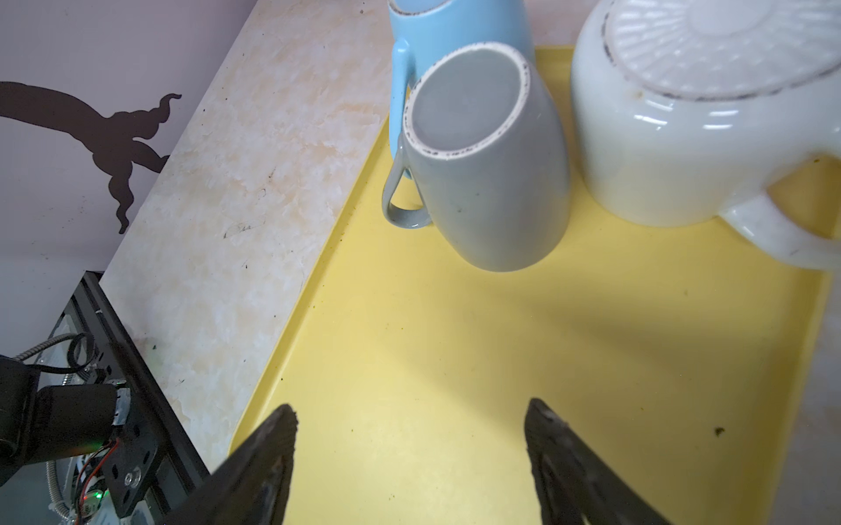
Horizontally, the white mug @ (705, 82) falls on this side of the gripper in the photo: right
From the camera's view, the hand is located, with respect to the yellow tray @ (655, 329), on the left.
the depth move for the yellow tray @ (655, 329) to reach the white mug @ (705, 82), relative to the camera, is closer
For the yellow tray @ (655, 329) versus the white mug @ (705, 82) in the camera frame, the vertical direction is down.
